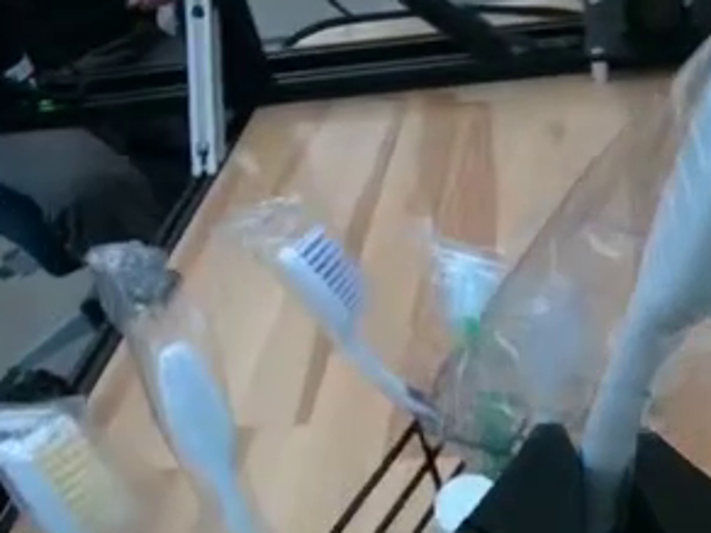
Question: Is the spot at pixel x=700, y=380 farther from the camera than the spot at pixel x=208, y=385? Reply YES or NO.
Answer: YES

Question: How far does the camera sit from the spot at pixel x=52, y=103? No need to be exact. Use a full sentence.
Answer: From the viewpoint of this photo, the spot at pixel x=52, y=103 is 823 millimeters away.

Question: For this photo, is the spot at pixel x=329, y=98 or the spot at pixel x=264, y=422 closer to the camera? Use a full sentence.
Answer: The spot at pixel x=329, y=98 and the spot at pixel x=264, y=422 differ in depth, and the closer of them is the spot at pixel x=264, y=422.

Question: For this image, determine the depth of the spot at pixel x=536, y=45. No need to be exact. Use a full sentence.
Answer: The estimated depth of the spot at pixel x=536, y=45 from the camera is 675 millimeters.

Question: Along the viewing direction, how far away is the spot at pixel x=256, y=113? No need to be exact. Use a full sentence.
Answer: From where the picture was taken, the spot at pixel x=256, y=113 is about 750 millimeters away.

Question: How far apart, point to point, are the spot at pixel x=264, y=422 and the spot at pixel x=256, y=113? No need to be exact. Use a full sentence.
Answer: The estimated distance from the spot at pixel x=256, y=113 to the spot at pixel x=264, y=422 is 384 millimeters.

